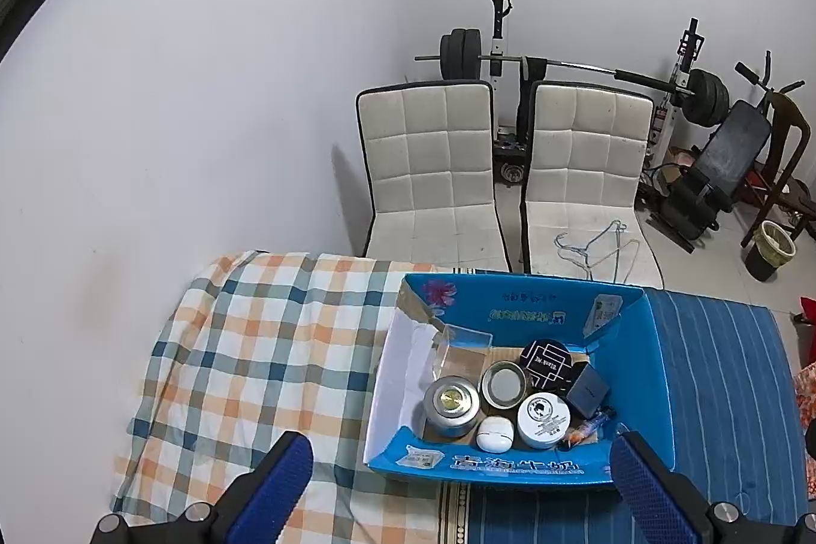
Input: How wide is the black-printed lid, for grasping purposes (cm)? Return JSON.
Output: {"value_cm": 6.7}
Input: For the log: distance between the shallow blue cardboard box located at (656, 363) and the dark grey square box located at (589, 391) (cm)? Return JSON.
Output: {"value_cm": 9.4}
